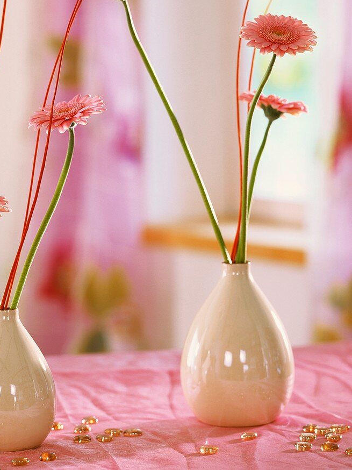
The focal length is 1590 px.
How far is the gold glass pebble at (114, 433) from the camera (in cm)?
179.4
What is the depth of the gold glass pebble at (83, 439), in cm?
177.0
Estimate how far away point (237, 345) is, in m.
1.801
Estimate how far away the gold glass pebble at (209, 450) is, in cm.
172.0
